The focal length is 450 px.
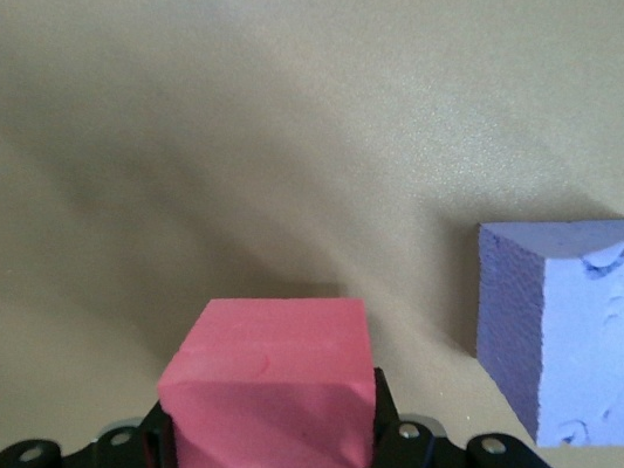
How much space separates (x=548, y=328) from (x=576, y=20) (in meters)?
0.117

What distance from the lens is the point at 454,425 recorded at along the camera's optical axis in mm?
203

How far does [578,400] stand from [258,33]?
0.546ft

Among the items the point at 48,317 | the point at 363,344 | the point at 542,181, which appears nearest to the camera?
the point at 363,344

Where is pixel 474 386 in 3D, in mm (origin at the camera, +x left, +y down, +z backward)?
(-71, 66, -198)

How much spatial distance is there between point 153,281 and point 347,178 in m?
0.094

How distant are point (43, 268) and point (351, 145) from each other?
0.144 meters

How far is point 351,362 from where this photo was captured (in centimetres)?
12.9

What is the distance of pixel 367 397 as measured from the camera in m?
0.120

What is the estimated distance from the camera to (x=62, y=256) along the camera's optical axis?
0.197m

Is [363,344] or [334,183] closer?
[363,344]

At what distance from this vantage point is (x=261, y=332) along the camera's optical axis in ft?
0.480

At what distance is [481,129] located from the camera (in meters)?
0.176

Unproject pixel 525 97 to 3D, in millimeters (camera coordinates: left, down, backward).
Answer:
(-82, -53, -173)

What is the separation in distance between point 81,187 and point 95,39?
6.1cm

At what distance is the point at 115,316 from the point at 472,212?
0.160 metres

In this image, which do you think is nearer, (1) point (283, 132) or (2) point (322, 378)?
(2) point (322, 378)

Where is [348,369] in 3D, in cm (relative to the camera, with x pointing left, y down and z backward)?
(-1.0, 3.7, -12.6)

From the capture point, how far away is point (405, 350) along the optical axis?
196 mm

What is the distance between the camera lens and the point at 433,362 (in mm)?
197

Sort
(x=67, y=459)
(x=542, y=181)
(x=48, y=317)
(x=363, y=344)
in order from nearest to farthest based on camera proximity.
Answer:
(x=67, y=459)
(x=363, y=344)
(x=542, y=181)
(x=48, y=317)

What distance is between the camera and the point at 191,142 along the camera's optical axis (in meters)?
0.183
